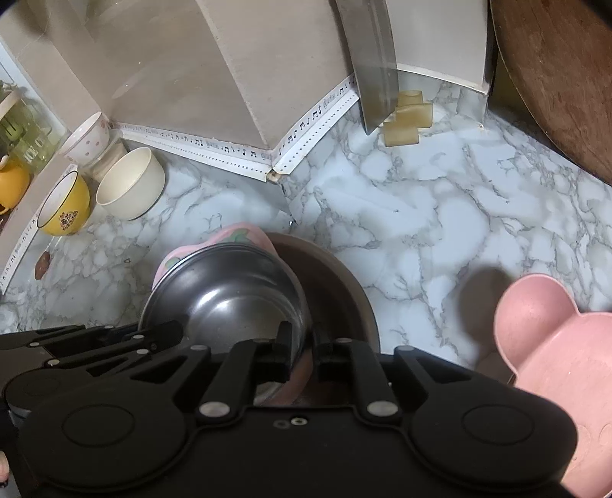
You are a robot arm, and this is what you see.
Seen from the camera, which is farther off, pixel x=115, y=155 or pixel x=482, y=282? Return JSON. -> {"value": "pixel x=115, y=155"}
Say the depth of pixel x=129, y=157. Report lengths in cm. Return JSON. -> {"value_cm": 37.1}
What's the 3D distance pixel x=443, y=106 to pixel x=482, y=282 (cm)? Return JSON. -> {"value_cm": 24.7}
